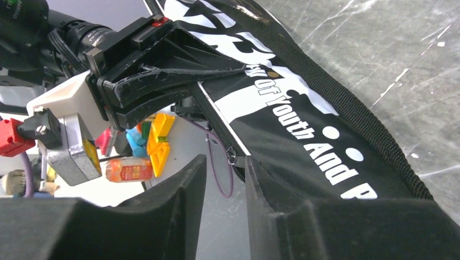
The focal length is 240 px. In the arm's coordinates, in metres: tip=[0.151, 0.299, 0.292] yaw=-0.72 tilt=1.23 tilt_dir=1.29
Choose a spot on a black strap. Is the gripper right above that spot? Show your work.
Black strap: pixel (350, 108)
Going straight down, the gripper lands at: (243, 158)
Error right in the image ≈ 0.042 m
Error up in the image ≈ 0.039 m
Image right, in the arm's axes = (cos(yaw), sin(yaw)) = (cos(-0.72), sin(-0.72)) = (0.752, -0.659)
Image up, in the arm's axes = (-sin(yaw), cos(yaw)) = (0.659, 0.752)
Move = error right · image right + error up · image up = 0.042 · (0.752, -0.659) + 0.039 · (0.659, 0.752) = (0.057, 0.002) m
New position = tip + move = (0.151, 0.299) + (0.057, 0.002) = (0.208, 0.301) m
Distance to move = √(0.057² + 0.002²) = 0.057 m
Lined up (within 0.02 m)? 0.057 ≥ 0.02, so no
